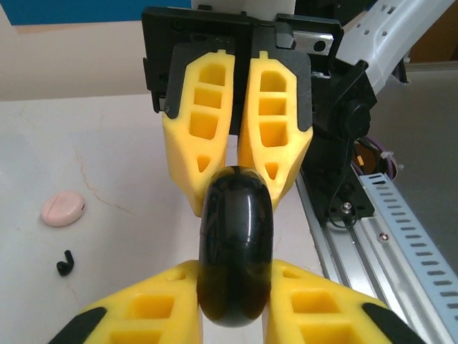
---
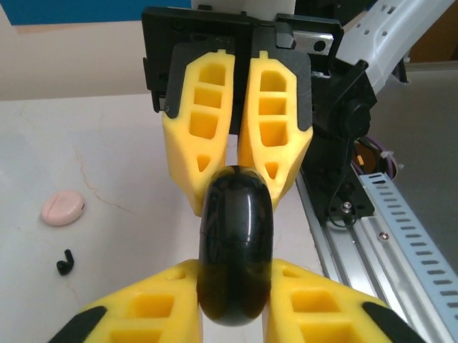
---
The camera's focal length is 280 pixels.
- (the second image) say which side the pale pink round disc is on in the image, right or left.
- Left.
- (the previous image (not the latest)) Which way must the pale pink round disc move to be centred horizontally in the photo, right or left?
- Right.
